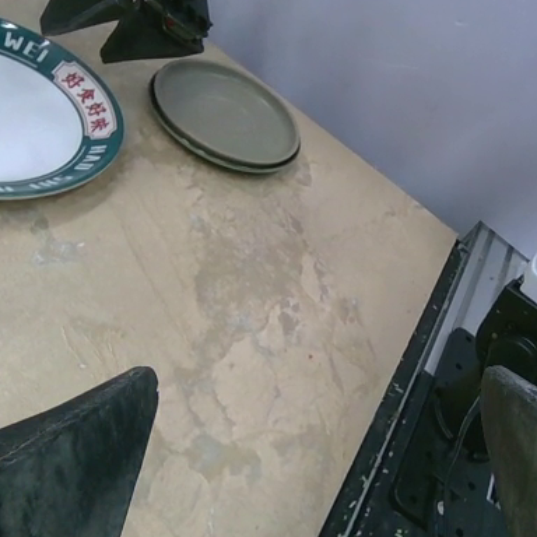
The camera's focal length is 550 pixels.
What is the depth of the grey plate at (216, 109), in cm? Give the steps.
Actual span ≈ 14.5 cm
Edges: (151, 80), (296, 152)
Span in the image = sqrt((296 - 151)^2 + (152 - 80)^2) = 162 px
Distance = focal length * actual span / span in the image = 550 * 14.5 / 162 = 49.2 cm
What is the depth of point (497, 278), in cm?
61.4
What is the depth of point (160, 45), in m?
0.45
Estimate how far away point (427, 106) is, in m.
0.61
